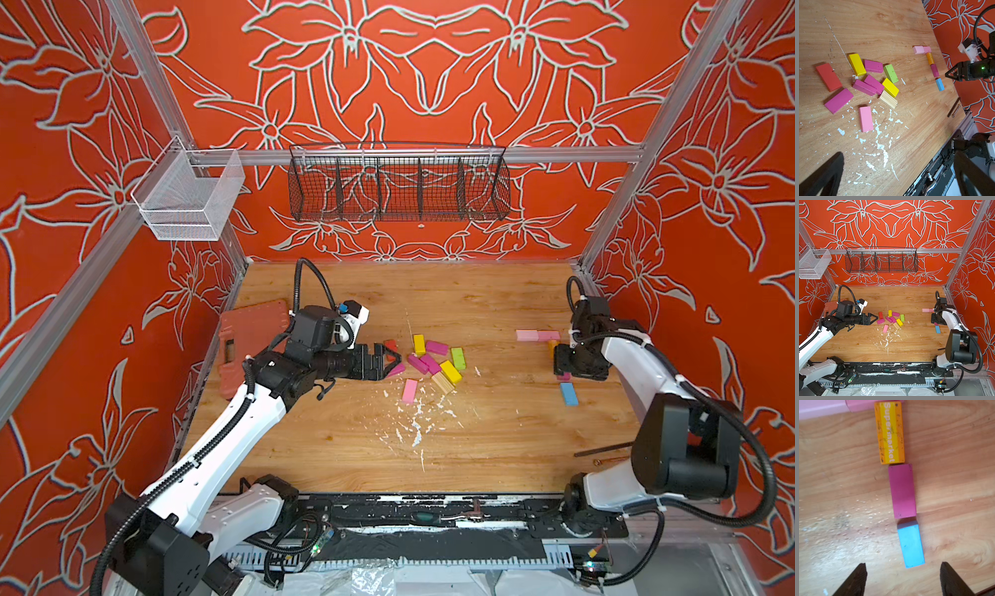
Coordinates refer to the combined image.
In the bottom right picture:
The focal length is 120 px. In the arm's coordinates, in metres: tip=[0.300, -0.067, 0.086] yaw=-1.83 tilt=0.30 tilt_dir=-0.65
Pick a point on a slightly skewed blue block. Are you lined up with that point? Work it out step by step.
Slightly skewed blue block: at (911, 546)
Where the gripper would land: (899, 534)
Error right in the image ≈ 0.016 m
Error up in the image ≈ -0.017 m
Image right, in the arm's axes = (cos(yaw), sin(yaw)) = (cos(-1.83), sin(-1.83)) = (-0.256, -0.967)
Image up, in the arm's axes = (-sin(yaw), cos(yaw)) = (0.967, -0.256)
Move = error right * image right + error up * image up = 0.016 * (-0.256, -0.967) + (-0.017) * (0.967, -0.256) = (-0.021, -0.011) m
Goal = tip + move = (0.300, -0.067) + (-0.021, -0.011) = (0.279, -0.078) m
Length of the move = sqrt((-0.021)^2 + (-0.011)^2) = 0.024 m
Lined up (within 0.02 m)? 0.024 >= 0.02, so no
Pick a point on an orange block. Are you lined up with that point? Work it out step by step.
Orange block: at (890, 433)
Where the gripper would land: (899, 534)
Error right in the image ≈ -0.011 m
Error up in the image ≈ 0.112 m
Image right, in the arm's axes = (cos(yaw), sin(yaw)) = (cos(-1.83), sin(-1.83)) = (-0.256, -0.967)
Image up, in the arm's axes = (-sin(yaw), cos(yaw)) = (0.967, -0.256)
Move = error right * image right + error up * image up = -0.011 * (-0.256, -0.967) + 0.112 * (0.967, -0.256) = (0.111, -0.018) m
Goal = tip + move = (0.300, -0.067) + (0.111, -0.018) = (0.411, -0.085) m
Length of the move = sqrt(0.111^2 + (-0.018)^2) = 0.112 m
Lined up (within 0.02 m)? 0.112 >= 0.02, so no
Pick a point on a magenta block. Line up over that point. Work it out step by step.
Magenta block: at (902, 491)
Where the gripper would land: (899, 534)
Error right in the image ≈ 0.004 m
Error up in the image ≈ 0.053 m
Image right, in the arm's axes = (cos(yaw), sin(yaw)) = (cos(-1.83), sin(-1.83)) = (-0.256, -0.967)
Image up, in the arm's axes = (-sin(yaw), cos(yaw)) = (0.967, -0.256)
Move = error right * image right + error up * image up = 0.004 * (-0.256, -0.967) + 0.053 * (0.967, -0.256) = (0.050, -0.017) m
Goal = tip + move = (0.300, -0.067) + (0.050, -0.017) = (0.350, -0.084) m
Length of the move = sqrt(0.050^2 + (-0.017)^2) = 0.053 m
Already lined up (within 0.02 m)? 0.053 >= 0.02, so no
